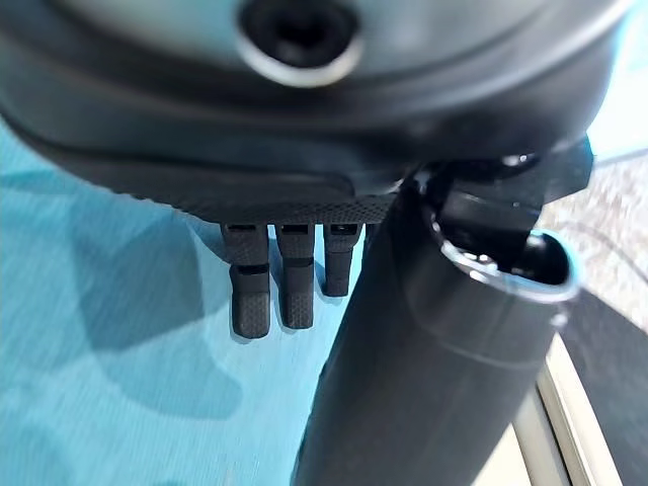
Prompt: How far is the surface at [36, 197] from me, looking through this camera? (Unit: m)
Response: 0.120 m

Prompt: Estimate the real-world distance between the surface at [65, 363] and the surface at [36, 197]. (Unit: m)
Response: 0.067 m

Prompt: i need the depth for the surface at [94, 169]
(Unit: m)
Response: 0.064 m

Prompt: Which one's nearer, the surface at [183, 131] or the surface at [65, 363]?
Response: the surface at [183, 131]

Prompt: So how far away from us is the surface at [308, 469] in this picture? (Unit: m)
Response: 0.090 m

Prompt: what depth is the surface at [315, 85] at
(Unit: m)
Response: 0.049 m

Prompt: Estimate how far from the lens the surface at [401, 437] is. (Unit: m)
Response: 0.077 m

